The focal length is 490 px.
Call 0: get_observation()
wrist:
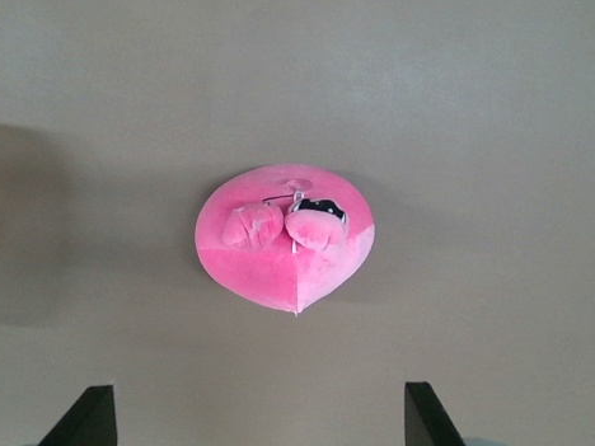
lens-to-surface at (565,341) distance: 62 centimeters
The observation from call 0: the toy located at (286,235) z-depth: 44 centimeters
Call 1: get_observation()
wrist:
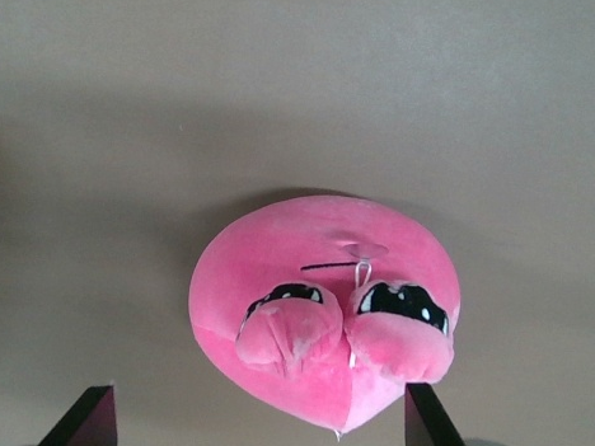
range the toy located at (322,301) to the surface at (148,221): 22 centimeters
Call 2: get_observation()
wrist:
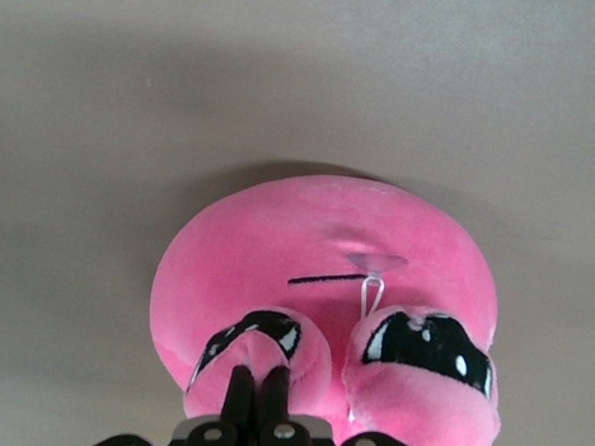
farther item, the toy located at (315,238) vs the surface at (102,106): the surface at (102,106)
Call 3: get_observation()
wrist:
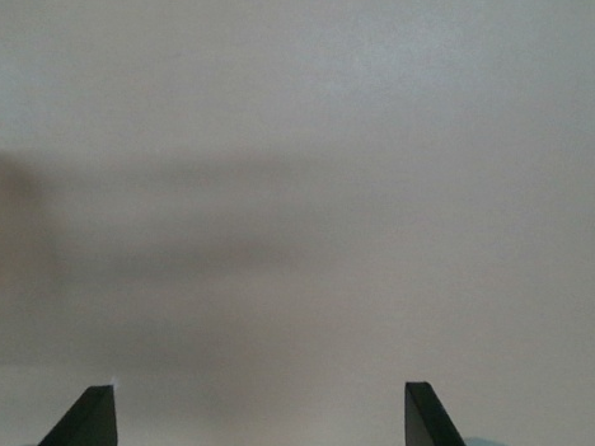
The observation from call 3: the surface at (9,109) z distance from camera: 56 centimeters
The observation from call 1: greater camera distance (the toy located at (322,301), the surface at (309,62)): the surface at (309,62)
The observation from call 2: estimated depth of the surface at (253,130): 31 centimeters
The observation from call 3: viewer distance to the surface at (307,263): 59 centimeters
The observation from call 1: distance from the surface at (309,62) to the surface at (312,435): 33 centimeters
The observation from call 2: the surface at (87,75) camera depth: 30 centimeters
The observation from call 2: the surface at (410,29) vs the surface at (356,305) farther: the surface at (410,29)
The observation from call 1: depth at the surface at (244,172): 39 centimeters
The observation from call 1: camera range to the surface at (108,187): 40 centimeters
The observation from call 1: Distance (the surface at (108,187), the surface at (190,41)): 13 centimeters
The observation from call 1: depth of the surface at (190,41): 37 centimeters
